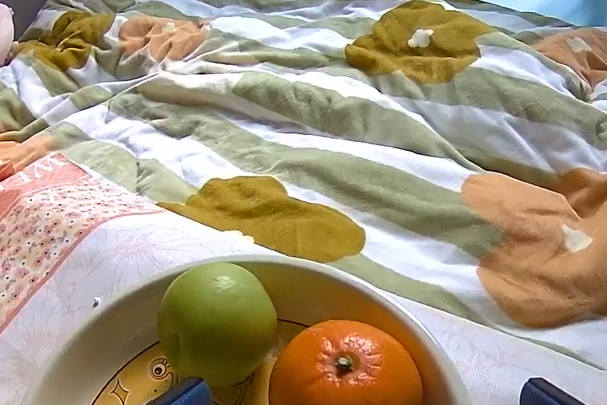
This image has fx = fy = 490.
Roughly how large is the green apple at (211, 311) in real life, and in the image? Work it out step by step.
Physical size ≈ 5.1 cm
Endpoints: (192, 268), (242, 379)
Size in the image = √((242 − 192)² + (379 − 268)²) = 122 px
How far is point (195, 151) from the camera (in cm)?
69.0
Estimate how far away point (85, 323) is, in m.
0.21
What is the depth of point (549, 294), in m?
0.46
